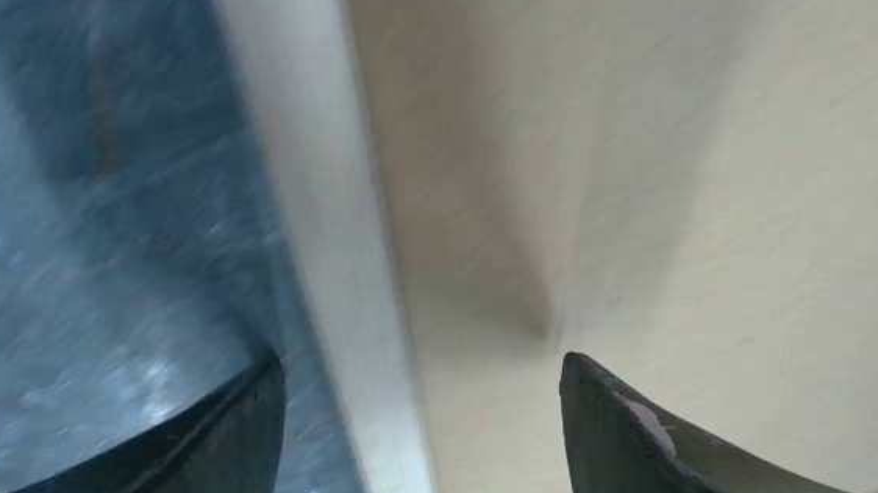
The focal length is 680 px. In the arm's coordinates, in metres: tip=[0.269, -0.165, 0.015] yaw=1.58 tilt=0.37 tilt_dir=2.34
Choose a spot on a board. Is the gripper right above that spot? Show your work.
Board: at (724, 144)
Where the gripper would land: (409, 347)
Error right in the picture ≈ 0.068 m
Error up in the picture ≈ 0.043 m
Picture right, in the arm's axes = (cos(yaw), sin(yaw)) = (cos(1.58), sin(1.58)) = (-0.009, 1.000)
Picture up, in the arm's axes = (-sin(yaw), cos(yaw)) = (-1.000, -0.009)
Move = error right · picture right + error up · picture up = 0.068 · (-0.009, 1.000) + 0.043 · (-1.000, -0.009) = (-0.044, 0.068) m
Target = tip + move = (0.269, -0.165) + (-0.044, 0.068) = (0.225, -0.097) m
Length of the move = √((-0.044)² + 0.068²) = 0.081 m
Lined up (within 0.02 m)? 0.081 ≥ 0.02, so no
